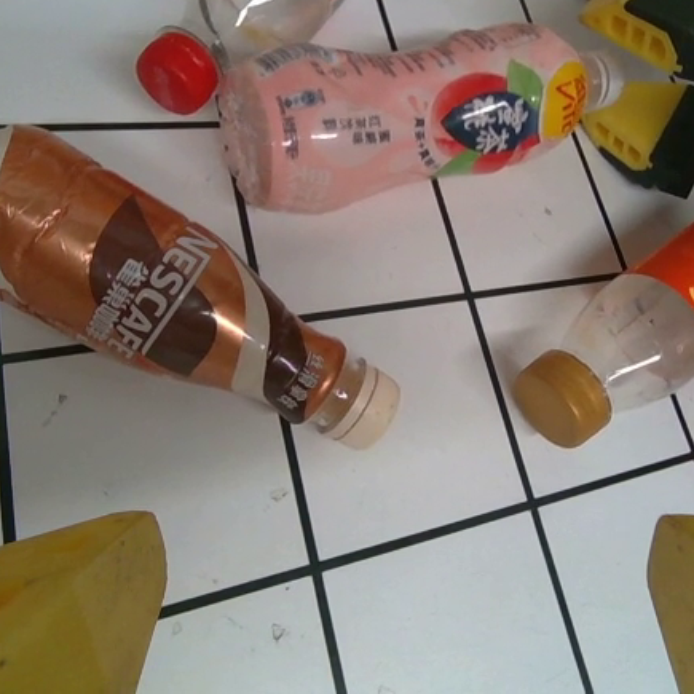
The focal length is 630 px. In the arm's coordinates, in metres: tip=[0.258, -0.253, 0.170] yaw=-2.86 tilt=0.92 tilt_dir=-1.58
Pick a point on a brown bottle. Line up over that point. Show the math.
Brown bottle: at (131, 287)
Where the gripper would land: (248, 566)
Error right in the picture ~ -0.052 m
Error up in the picture ~ 0.081 m
Picture right, in the arm's axes = (cos(yaw), sin(yaw)) = (cos(-2.86), sin(-2.86)) = (-0.961, -0.278)
Picture up, in the arm's axes = (-sin(yaw), cos(yaw)) = (0.278, -0.961)
Move = error right * picture right + error up * picture up = -0.052 * (-0.961, -0.278) + 0.081 * (0.278, -0.961) = (0.072, -0.063) m
New position = tip + move = (0.258, -0.253) + (0.072, -0.063) = (0.330, -0.316) m
Length of the move = sqrt(0.072**2 + (-0.063)**2) = 0.096 m
Lined up before moving (within 0.02 m)? 0.096 >= 0.02, so no
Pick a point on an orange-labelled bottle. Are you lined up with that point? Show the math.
Orange-labelled bottle: at (688, 303)
Where the gripper would land: (248, 566)
Error right in the picture ~ 0.171 m
Error up in the picture ~ 0.108 m
Picture right, in the arm's axes = (cos(yaw), sin(yaw)) = (cos(-2.86), sin(-2.86)) = (-0.961, -0.278)
Picture up, in the arm's axes = (-sin(yaw), cos(yaw)) = (0.278, -0.961)
Move = error right * picture right + error up * picture up = 0.171 * (-0.961, -0.278) + 0.108 * (0.278, -0.961) = (-0.134, -0.151) m
New position = tip + move = (0.258, -0.253) + (-0.134, -0.151) = (0.124, -0.404) m
Length of the move = sqrt((-0.134)**2 + (-0.151)**2) = 0.202 m
Lined up (within 0.02 m)? 0.202 >= 0.02, so no
